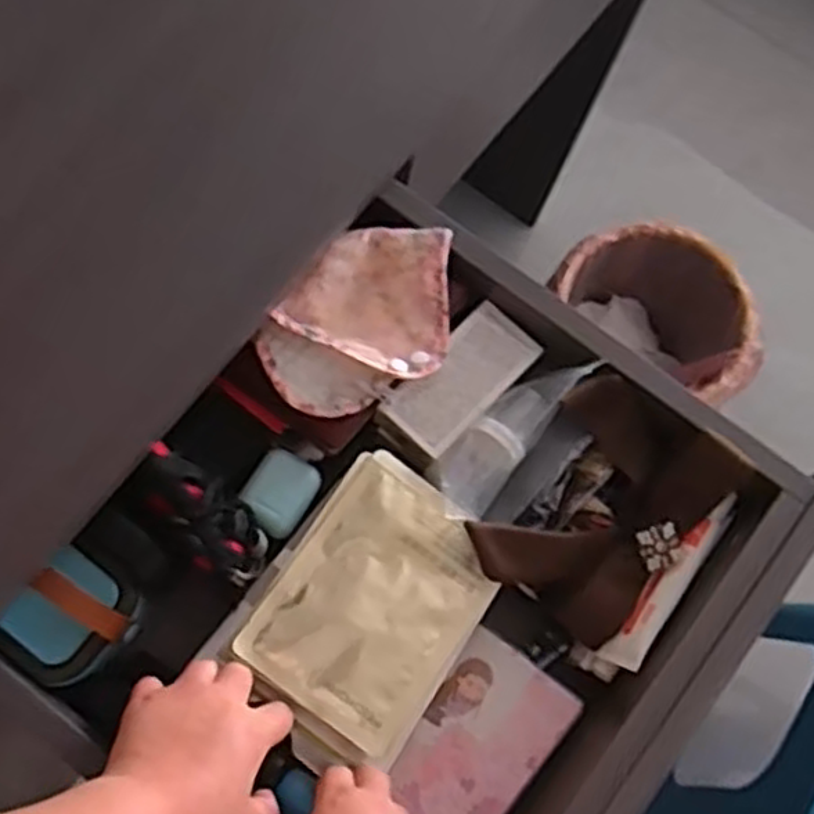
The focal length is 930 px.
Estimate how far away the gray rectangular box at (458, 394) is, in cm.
64.2
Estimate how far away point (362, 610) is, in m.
0.58
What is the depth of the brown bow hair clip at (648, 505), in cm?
60.8
